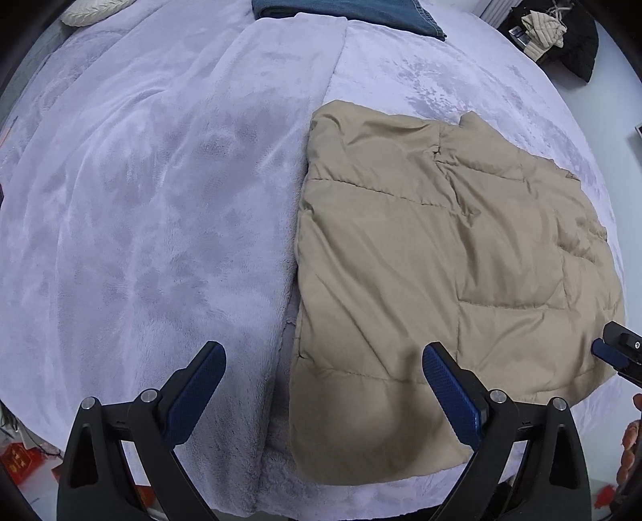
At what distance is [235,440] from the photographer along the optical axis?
13.2 centimetres

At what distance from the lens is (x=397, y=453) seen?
0.348 ft

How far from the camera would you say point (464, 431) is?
0.199ft

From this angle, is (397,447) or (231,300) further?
(231,300)

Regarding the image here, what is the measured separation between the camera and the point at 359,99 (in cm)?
23.2

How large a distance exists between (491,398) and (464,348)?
0.244ft

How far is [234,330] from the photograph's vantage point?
0.163m

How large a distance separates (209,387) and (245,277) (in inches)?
3.84

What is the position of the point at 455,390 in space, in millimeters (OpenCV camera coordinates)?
(49, 43, 73)

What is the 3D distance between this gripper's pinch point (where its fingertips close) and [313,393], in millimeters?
32

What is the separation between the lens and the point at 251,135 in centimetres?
19.6

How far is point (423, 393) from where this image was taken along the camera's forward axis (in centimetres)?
11.6

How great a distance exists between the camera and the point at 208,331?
0.160 meters

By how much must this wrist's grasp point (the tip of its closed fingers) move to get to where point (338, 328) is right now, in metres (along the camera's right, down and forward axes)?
(0.008, -0.005, -0.004)

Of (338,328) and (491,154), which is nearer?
(338,328)

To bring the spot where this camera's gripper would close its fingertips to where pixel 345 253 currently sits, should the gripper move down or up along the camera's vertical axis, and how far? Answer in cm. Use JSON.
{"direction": "up", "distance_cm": 4.6}

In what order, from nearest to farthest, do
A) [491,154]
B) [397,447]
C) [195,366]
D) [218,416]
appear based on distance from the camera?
[195,366] < [397,447] < [218,416] < [491,154]

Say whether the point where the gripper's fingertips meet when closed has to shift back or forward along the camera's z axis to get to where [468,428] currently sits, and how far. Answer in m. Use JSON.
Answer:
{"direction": "back", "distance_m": 0.072}

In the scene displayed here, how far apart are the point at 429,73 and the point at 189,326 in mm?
479

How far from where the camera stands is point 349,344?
124mm

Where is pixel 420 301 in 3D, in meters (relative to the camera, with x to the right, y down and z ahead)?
(0.056, 0.017, 0.134)

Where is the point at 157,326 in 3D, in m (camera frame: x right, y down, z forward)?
(-0.124, 0.040, 0.151)

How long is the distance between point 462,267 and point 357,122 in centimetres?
12.9

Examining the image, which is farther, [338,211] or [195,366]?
[338,211]

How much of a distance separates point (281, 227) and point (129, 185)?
15.8cm

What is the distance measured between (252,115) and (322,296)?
0.628 ft

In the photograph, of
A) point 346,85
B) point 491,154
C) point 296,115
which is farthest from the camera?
point 346,85
